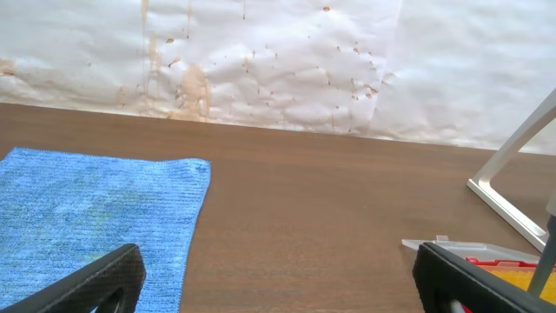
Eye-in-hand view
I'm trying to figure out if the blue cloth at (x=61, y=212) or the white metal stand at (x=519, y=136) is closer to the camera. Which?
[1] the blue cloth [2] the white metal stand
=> 1
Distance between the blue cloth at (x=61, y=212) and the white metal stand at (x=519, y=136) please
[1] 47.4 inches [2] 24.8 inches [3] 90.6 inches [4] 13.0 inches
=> 2
